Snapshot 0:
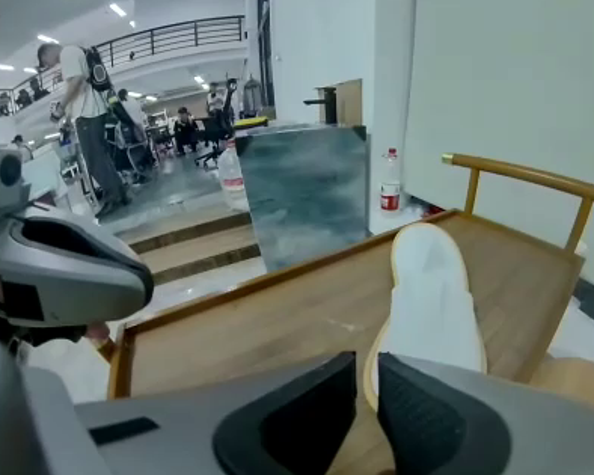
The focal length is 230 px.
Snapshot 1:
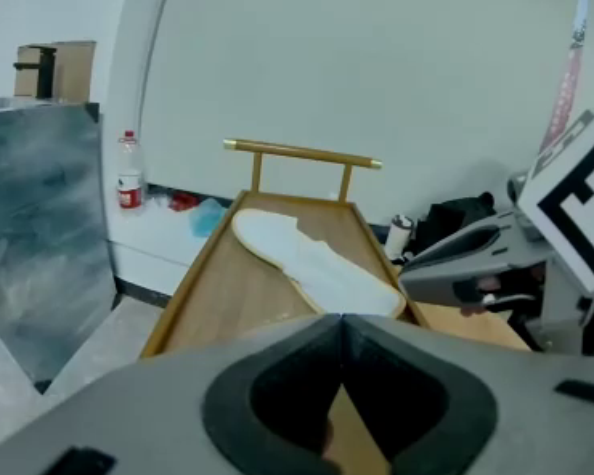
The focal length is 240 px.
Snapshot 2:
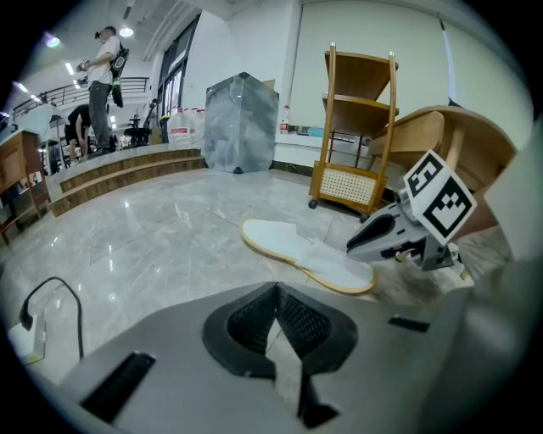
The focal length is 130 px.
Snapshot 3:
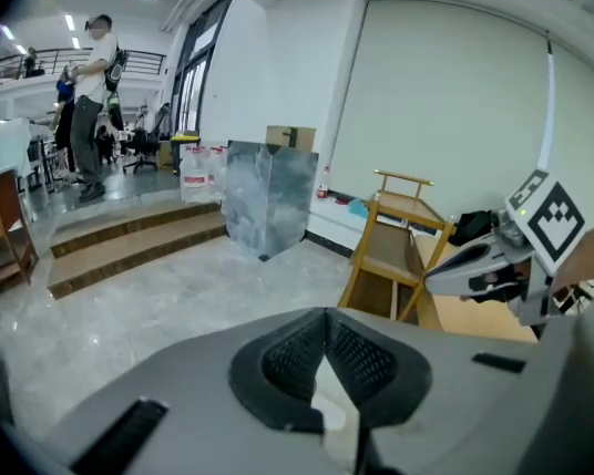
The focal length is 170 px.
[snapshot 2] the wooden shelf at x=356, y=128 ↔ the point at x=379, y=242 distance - 76 cm
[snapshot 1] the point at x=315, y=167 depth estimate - 84 cm
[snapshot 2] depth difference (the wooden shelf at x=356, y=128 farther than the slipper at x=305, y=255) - 31 cm
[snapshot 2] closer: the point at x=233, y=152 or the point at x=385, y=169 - The point at x=385, y=169
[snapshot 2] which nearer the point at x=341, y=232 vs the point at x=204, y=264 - The point at x=204, y=264
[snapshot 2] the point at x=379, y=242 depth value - 15 cm
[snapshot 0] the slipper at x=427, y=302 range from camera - 20 cm
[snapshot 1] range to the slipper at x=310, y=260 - 35 cm
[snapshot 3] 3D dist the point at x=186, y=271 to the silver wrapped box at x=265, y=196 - 72 cm
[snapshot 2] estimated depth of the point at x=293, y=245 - 28 cm
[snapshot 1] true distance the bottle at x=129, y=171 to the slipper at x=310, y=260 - 82 cm
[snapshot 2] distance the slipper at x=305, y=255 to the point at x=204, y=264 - 21 cm
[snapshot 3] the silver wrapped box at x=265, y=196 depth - 102 cm
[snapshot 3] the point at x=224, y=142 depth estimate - 199 cm
